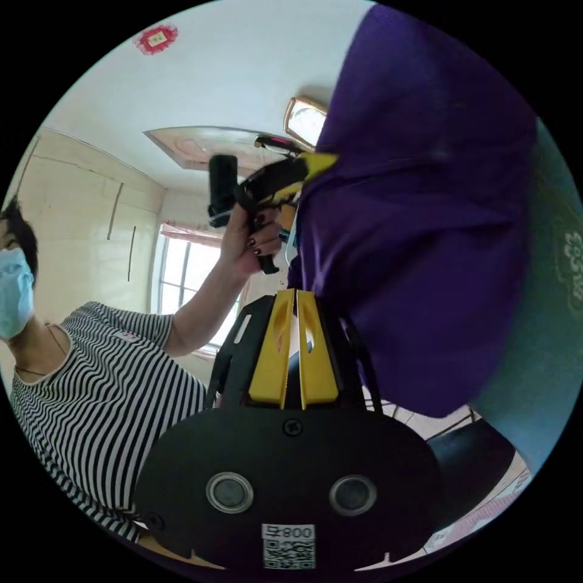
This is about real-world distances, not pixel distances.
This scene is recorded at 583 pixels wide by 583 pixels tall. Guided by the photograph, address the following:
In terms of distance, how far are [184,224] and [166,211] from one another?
58.8 cm

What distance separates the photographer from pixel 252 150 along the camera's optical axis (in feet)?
4.285

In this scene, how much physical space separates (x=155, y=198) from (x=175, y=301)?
2.290 meters

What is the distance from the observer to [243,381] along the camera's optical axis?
0.062m

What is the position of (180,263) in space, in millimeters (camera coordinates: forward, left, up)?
(3289, 2588, 726)

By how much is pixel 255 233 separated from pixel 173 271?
412.7cm

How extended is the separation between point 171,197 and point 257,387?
13.588 ft

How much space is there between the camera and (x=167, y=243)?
3114 mm

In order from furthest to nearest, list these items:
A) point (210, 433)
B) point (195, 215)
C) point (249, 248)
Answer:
point (195, 215) > point (249, 248) > point (210, 433)

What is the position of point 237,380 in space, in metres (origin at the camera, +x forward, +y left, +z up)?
(0.062, 0.023, -0.034)

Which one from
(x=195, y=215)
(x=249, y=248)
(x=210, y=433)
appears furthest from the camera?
(x=195, y=215)

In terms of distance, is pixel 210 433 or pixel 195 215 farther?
pixel 195 215

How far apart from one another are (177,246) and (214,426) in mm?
4247

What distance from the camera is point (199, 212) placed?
2.818 meters

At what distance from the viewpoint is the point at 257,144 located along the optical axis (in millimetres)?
1077

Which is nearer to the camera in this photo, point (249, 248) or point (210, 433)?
point (210, 433)

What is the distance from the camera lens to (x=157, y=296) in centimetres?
325.1

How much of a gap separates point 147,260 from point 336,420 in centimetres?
423.0

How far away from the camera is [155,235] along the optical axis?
2.750 metres

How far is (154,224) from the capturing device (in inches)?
102.17

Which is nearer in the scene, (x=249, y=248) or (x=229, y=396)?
(x=229, y=396)

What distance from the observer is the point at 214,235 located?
2.951 metres

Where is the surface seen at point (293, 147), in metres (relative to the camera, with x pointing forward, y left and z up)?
(1.075, 0.012, 1.203)
